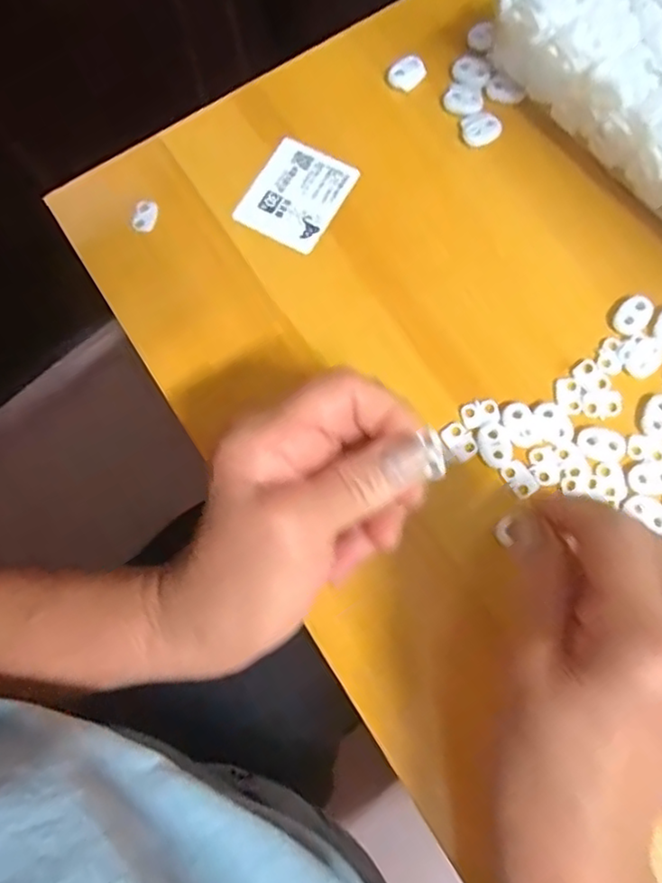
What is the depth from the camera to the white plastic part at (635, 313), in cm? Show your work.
Opposite edges: (644, 296), (620, 334)
Physical size across the view ≈ 2.3 cm
Apparent size = √((644 − 620)² + (334 − 296)²) = 45 px
Focal length ≈ 660 px
Depth = focal length × physical size / apparent size = 660 × 2.3 / 45 = 33.7 cm
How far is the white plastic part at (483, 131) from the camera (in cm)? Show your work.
Opposite edges: (459, 129), (502, 129)
Physical size across the view ≈ 2.4 cm
Apparent size = 502 − 459 = 43 px
Depth = focal length × physical size / apparent size = 660 × 2.4 / 43 = 36.8 cm
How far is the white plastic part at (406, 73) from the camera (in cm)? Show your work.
Opposite edges: (391, 87), (421, 59)
Physical size across the view ≈ 2.4 cm
Apparent size = √((421 − 391)² + (87 − 59)²) = 41 px
Depth = focal length × physical size / apparent size = 660 × 2.4 / 41 = 38.6 cm
